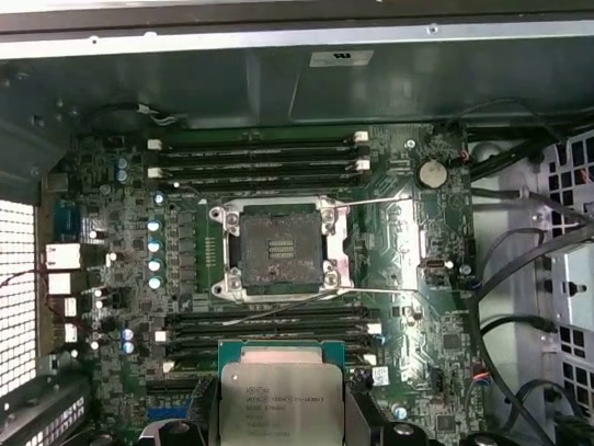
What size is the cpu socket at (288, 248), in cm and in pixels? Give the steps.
True size ≈ 8.6 cm
Endpoints: (223, 251), (343, 247)
Size in pixels = √((343 - 223)² + (251 - 247)²) = 120 px
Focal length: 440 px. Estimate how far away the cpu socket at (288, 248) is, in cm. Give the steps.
Distance from the camera = focal length · true size / size in pixels = 440 · 8.6 / 120 = 31.5 cm
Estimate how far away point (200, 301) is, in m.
0.319
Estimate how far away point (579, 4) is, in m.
0.175
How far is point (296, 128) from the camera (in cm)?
32.3
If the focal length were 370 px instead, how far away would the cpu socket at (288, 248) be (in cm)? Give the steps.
Distance from the camera = focal length · true size / size in pixels = 370 · 8.6 / 120 = 26.5 cm
